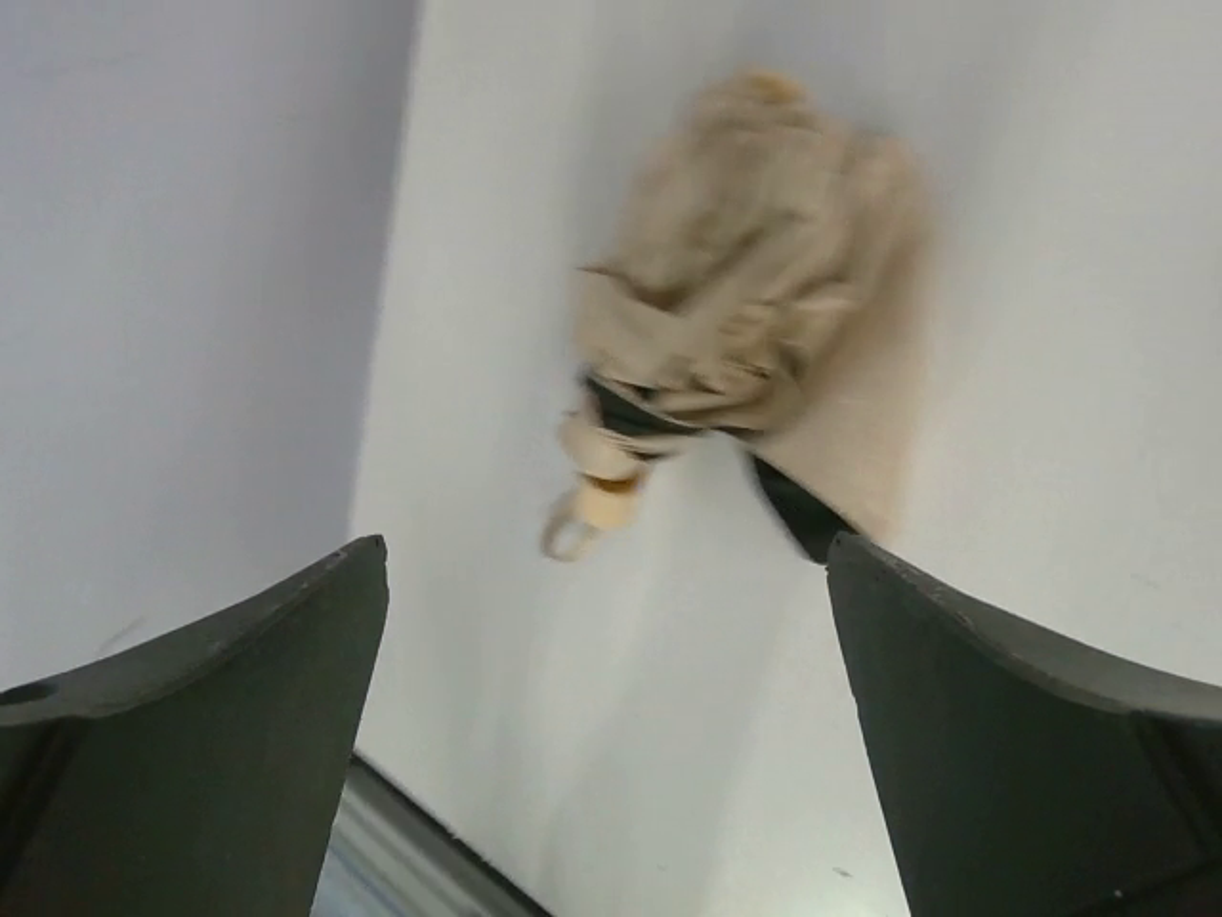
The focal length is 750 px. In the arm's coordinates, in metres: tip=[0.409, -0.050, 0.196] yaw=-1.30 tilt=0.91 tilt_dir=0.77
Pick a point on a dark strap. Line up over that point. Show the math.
Dark strap: at (802, 512)
Going straight down, the gripper lands at: (807, 475)
Error right in the picture ≈ -0.009 m
Error up in the picture ≈ -0.017 m
Picture right, in the arm's axes = (cos(yaw), sin(yaw)) = (cos(-1.30), sin(-1.30)) = (0.267, -0.964)
Picture up, in the arm's axes = (-sin(yaw), cos(yaw)) = (0.964, 0.267)
Move = error right × picture right + error up × picture up = -0.009 × (0.267, -0.964) + (-0.017) × (0.964, 0.267) = (-0.019, 0.004) m
Goal = tip + move = (0.409, -0.050) + (-0.019, 0.004) = (0.390, -0.046) m
Length of the move = √((-0.019)² + 0.004²) = 0.019 m
Lined up to begin with (within 0.02 m)? 0.019 < 0.02, so yes
